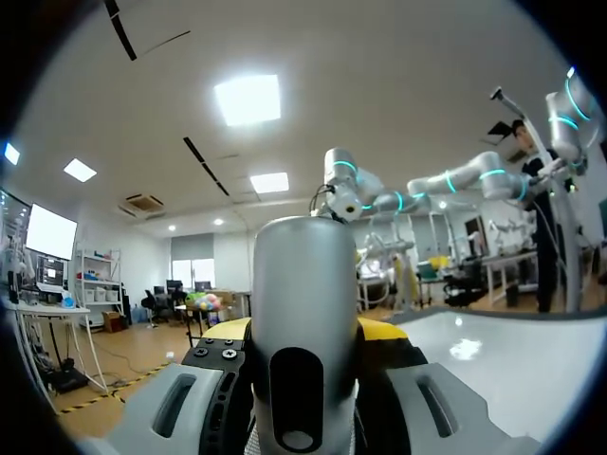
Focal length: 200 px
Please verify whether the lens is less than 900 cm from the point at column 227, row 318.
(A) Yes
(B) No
A
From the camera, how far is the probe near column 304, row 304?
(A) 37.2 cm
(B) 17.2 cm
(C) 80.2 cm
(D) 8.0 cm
D
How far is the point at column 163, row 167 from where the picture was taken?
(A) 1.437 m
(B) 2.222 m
B
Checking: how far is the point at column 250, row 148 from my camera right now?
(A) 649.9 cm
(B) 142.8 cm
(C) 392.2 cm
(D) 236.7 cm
D
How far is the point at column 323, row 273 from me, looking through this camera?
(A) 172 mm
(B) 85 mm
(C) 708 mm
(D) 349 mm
B
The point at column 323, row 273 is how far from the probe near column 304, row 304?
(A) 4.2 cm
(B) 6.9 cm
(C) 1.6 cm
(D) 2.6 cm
C
